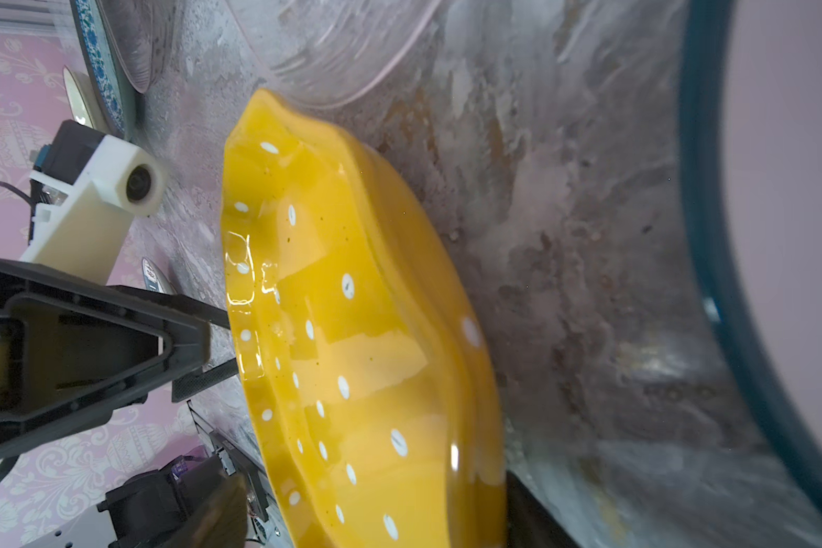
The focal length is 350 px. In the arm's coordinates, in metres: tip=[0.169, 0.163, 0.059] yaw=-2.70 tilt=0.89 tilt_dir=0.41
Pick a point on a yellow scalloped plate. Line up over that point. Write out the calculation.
Yellow scalloped plate: at (362, 349)
Spot straight below the gripper: (469, 409)
Offset right in the image ≈ -0.037 m
Offset up in the image ≈ 0.011 m
Image right, in the arm's axes = (cos(yaw), sin(yaw)) = (cos(-2.70), sin(-2.70)) = (-0.904, -0.427)
Image up, in the arm's axes = (-sin(yaw), cos(yaw)) = (0.427, -0.904)
Move = offset right × image right + offset up × image up = -0.037 × (-0.904, -0.427) + 0.011 × (0.427, -0.904) = (0.038, 0.006) m
New position = tip + move = (0.169, 0.163) + (0.038, 0.006) = (0.207, 0.169) m
Length of the move = √(0.038² + 0.006²) = 0.038 m
Lined up before moving (within 0.02 m)? 0.038 ≥ 0.02, so no
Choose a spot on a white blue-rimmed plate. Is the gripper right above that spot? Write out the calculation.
White blue-rimmed plate: at (117, 85)
Spot straight below the gripper: (469, 409)
Offset right in the image ≈ -0.371 m
Offset up in the image ≈ 0.108 m
Image right, in the arm's axes = (cos(yaw), sin(yaw)) = (cos(-2.70), sin(-2.70)) = (-0.904, -0.427)
Image up, in the arm's axes = (-sin(yaw), cos(yaw)) = (0.427, -0.904)
Move = offset right × image right + offset up × image up = -0.371 × (-0.904, -0.427) + 0.108 × (0.427, -0.904) = (0.382, 0.061) m
New position = tip + move = (0.169, 0.163) + (0.382, 0.061) = (0.551, 0.224) m
Length of the move = √(0.382² + 0.061²) = 0.387 m
Lined up (within 0.02 m)? 0.387 ≥ 0.02, so no
